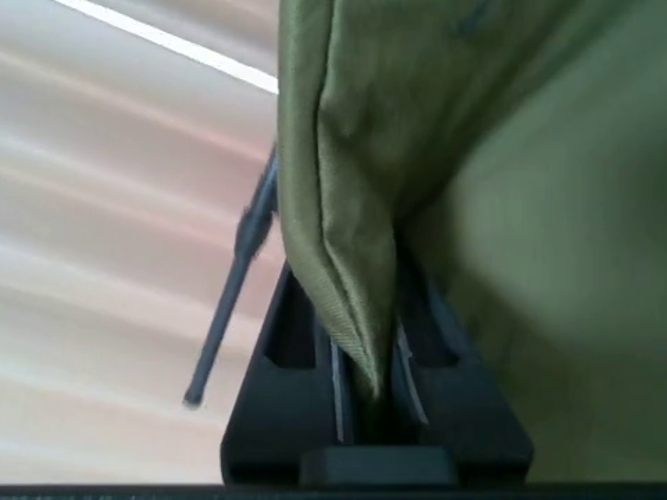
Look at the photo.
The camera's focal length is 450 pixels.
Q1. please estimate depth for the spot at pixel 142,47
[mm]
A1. about 663 millimetres

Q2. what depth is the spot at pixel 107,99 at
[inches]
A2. about 27.2 inches

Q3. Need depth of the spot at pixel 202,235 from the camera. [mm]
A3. about 803 millimetres

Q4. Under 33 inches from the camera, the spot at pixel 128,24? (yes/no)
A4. yes

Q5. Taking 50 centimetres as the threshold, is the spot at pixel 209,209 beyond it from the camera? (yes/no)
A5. yes

